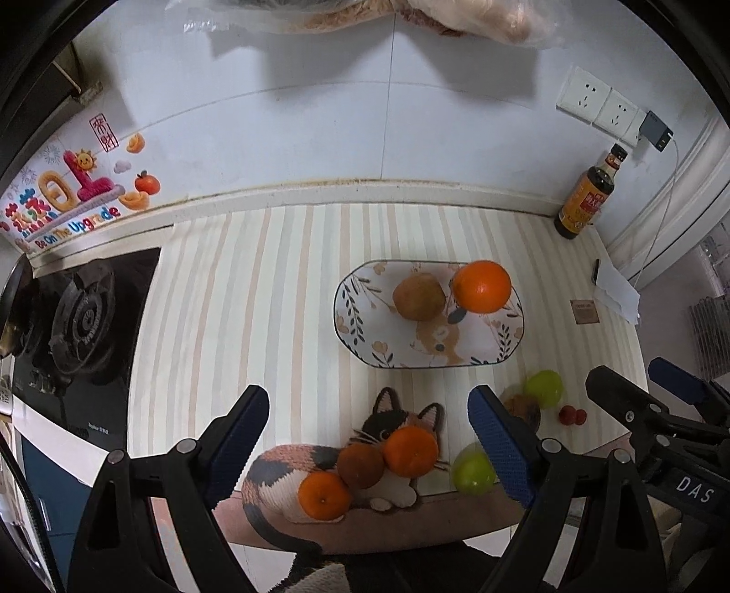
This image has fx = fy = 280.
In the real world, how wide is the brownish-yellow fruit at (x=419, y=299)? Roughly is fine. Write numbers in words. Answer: Sixty-three millimetres.
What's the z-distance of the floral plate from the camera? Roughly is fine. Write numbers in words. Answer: Three hundred seventy-four millimetres.
